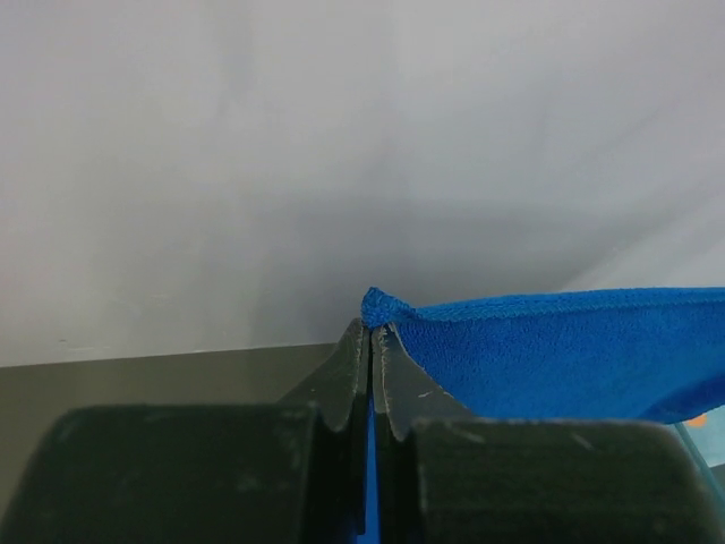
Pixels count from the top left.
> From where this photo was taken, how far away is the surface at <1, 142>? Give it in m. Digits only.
0.164
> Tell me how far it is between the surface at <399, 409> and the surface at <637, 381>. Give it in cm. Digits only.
22.1
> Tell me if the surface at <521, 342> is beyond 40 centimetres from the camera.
No
